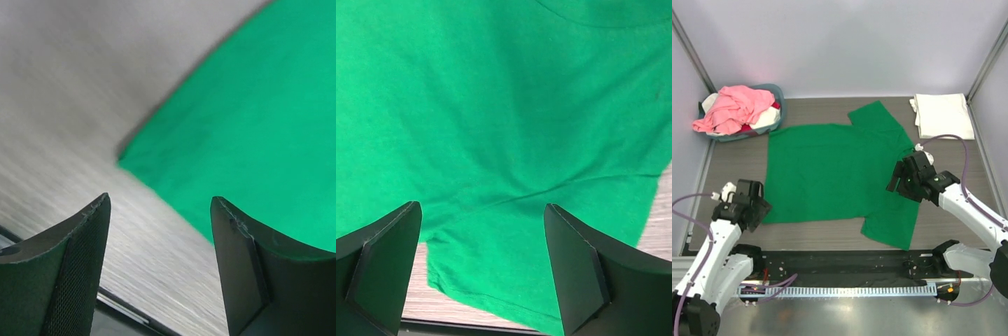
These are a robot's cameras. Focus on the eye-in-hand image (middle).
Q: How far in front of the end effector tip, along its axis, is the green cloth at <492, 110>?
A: 9.2 cm
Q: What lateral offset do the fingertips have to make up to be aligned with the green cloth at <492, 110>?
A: 0.7 cm right
